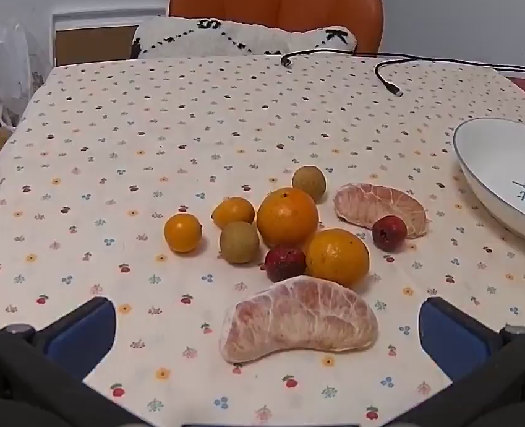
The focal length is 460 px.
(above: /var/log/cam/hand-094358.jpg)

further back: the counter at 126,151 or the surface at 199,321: The counter at 126,151.
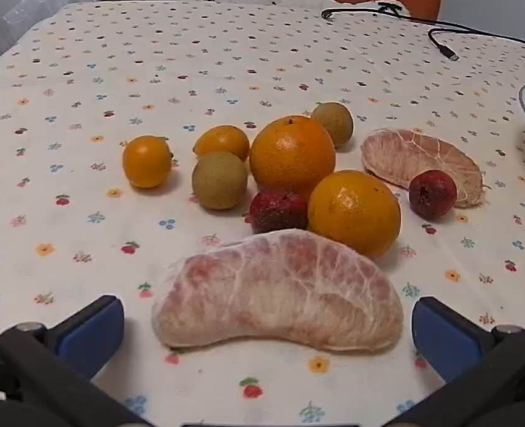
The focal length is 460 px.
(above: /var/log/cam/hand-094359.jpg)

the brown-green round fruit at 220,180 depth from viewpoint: 201 mm.
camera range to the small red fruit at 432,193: 215 mm.
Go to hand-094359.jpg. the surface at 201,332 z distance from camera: 151 mm.
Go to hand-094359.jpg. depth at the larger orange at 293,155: 204 mm.
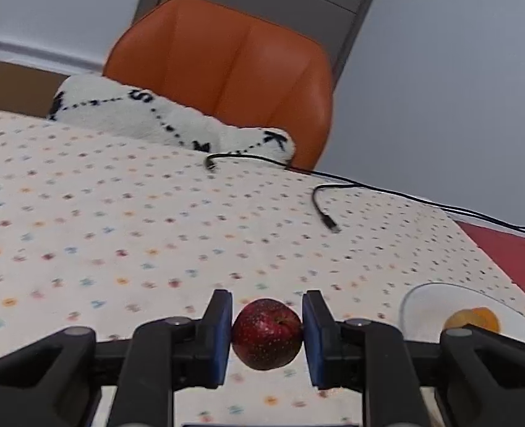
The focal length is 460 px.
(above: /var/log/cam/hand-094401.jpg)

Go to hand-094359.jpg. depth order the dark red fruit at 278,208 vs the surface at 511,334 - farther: The dark red fruit at 278,208.
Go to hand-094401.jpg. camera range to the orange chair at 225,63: 935 mm.
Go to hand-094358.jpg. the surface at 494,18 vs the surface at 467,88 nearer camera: The surface at 467,88.
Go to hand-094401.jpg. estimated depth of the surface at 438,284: 369 mm.
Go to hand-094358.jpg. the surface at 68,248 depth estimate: 289 mm.
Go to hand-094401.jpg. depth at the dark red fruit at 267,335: 136 mm.
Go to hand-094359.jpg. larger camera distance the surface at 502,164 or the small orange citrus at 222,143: The surface at 502,164.
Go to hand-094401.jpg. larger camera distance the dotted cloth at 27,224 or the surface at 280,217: The surface at 280,217.
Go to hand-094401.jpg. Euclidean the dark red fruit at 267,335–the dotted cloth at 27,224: 237 mm.
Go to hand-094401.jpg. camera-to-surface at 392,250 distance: 487 mm.
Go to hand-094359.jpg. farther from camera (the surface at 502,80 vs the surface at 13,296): The surface at 502,80.
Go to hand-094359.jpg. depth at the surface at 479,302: 183 mm.
